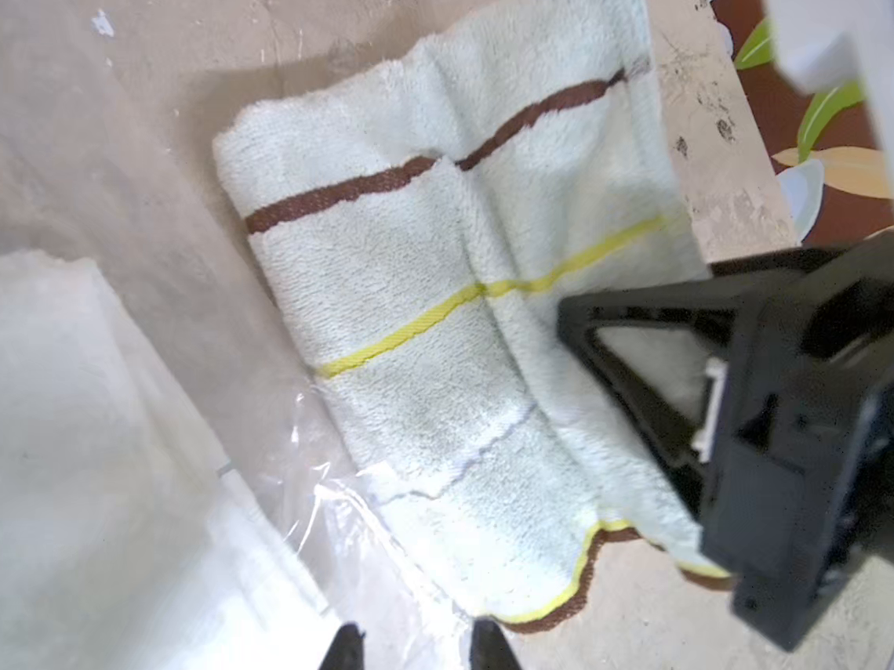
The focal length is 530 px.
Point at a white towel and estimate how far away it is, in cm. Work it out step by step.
Pixel: (458, 188)
Endpoints: (415, 45), (622, 527)
Size in pixels = √((622 − 415)² + (527 − 45)²) = 525 px
Real size ≈ 18.4 cm
Distance = focal length × real size / size in pixels = 530 × 18.4 / 525 = 18.6 cm
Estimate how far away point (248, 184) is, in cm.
15.9
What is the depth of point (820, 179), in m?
0.447
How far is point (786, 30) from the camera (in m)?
0.105
